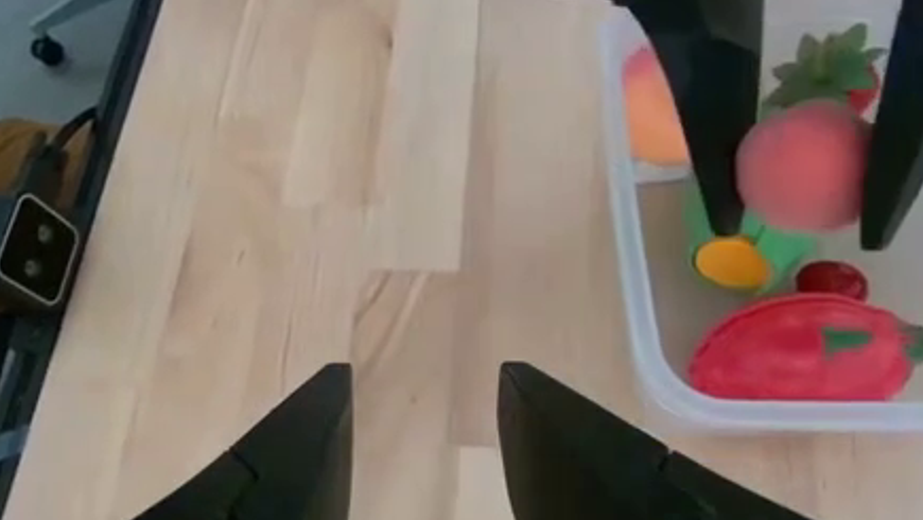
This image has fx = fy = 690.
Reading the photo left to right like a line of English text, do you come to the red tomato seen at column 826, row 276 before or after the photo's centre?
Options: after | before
after
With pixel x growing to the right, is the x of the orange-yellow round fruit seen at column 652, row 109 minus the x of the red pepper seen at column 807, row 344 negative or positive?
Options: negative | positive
negative
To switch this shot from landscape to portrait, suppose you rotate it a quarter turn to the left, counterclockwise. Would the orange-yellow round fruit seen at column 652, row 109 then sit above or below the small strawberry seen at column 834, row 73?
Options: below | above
below
